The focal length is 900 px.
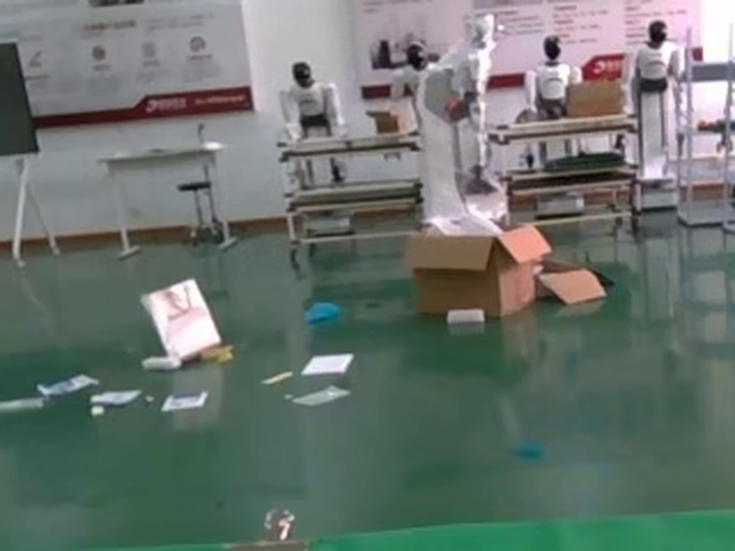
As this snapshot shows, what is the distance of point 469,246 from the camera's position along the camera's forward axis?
4.131 m

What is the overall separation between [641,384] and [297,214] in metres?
3.511

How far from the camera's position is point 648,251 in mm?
5606

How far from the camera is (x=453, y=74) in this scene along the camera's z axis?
213.36 inches

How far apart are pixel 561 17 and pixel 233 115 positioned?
256.9 centimetres

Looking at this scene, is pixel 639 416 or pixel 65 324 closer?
pixel 639 416

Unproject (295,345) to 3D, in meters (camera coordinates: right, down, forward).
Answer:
(-0.330, 0.334, 4.294)

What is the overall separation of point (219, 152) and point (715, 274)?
392.5 cm

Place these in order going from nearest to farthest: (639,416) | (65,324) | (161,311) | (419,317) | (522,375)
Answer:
(639,416), (522,375), (161,311), (419,317), (65,324)

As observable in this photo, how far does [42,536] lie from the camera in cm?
258.3

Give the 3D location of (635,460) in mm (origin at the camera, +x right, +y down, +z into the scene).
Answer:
(822, 567, 2662)

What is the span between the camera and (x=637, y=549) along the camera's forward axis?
2.191 ft

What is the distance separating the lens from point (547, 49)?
6.785m

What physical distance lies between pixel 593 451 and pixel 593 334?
1338mm

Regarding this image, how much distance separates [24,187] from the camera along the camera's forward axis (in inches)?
279.28

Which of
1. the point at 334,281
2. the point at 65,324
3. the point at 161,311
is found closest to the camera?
the point at 161,311

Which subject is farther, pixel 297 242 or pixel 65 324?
pixel 297 242

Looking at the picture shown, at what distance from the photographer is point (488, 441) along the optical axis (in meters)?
2.928

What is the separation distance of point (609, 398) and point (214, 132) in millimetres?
4684

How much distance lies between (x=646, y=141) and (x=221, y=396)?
4139 millimetres

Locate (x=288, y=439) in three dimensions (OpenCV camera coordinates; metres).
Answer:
(-0.268, 0.566, 3.114)

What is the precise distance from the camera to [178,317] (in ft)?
12.809
